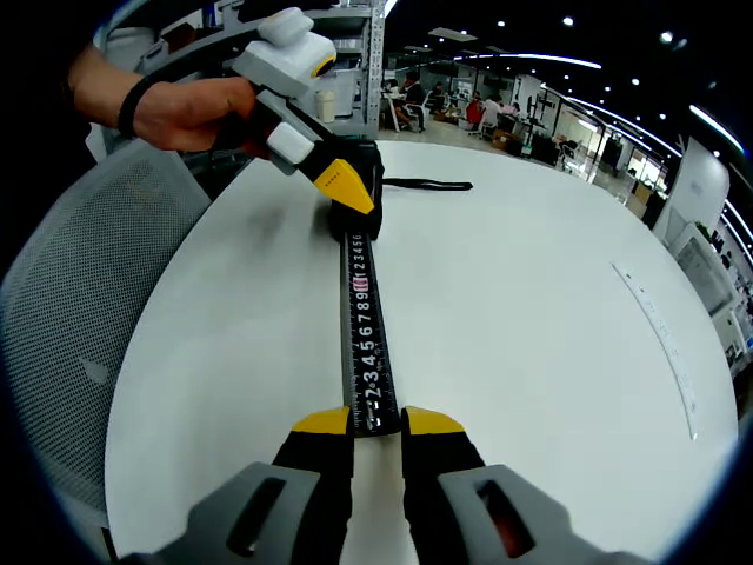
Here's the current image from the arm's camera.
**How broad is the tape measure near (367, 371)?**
25 mm.

